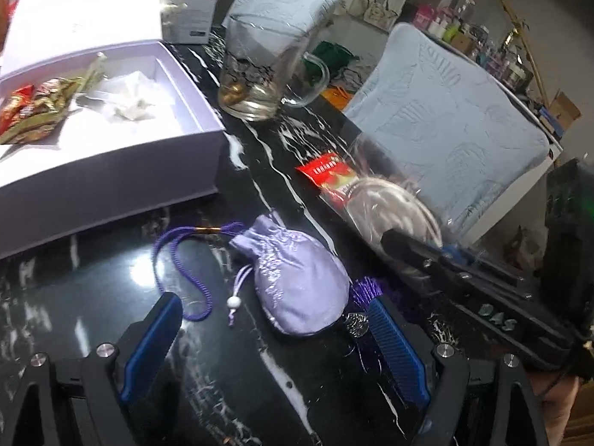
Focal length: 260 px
Q: Would you mind estimating how wide the lilac satin drawstring pouch located at (301, 282) is? No need to be exact.
A: 5 cm.
Q: What's the depth to the lilac satin drawstring pouch located at (301, 282)?
(1) 9 cm
(2) 14 cm
A: (2)
Q: What is the real-world size of the lilac satin drawstring pouch located at (301, 282) at its longest?
(1) 13 cm
(2) 7 cm
A: (2)
